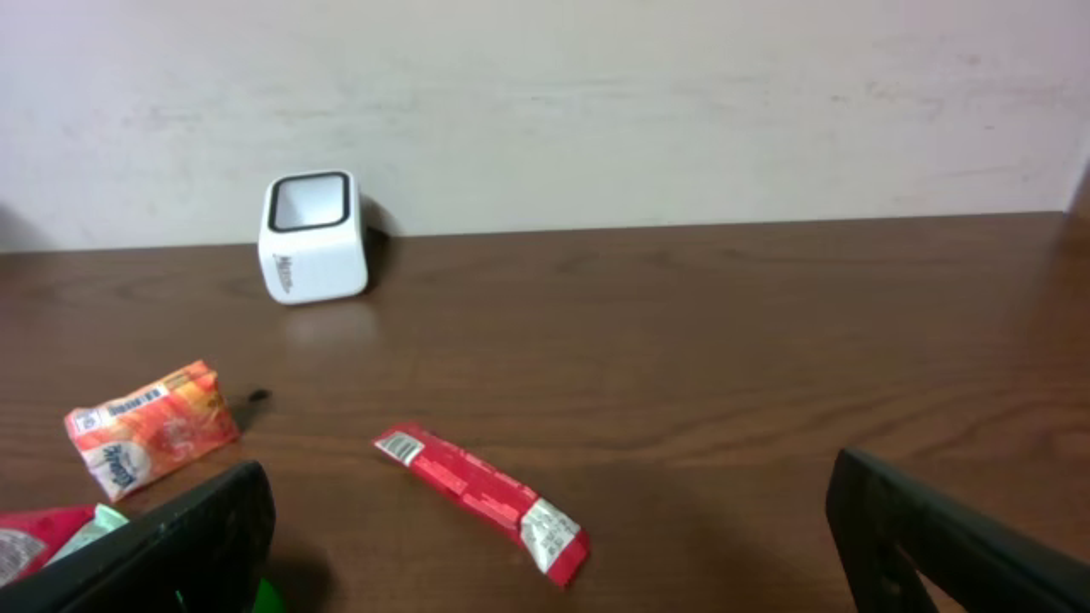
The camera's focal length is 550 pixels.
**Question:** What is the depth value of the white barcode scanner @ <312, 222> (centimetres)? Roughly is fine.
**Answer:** about 50 cm

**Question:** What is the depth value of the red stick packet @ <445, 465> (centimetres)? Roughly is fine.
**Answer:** about 30 cm

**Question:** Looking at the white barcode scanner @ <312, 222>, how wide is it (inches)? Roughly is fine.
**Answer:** about 3 in

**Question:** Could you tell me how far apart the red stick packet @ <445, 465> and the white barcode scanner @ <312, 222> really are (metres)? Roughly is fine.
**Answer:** about 0.30 m

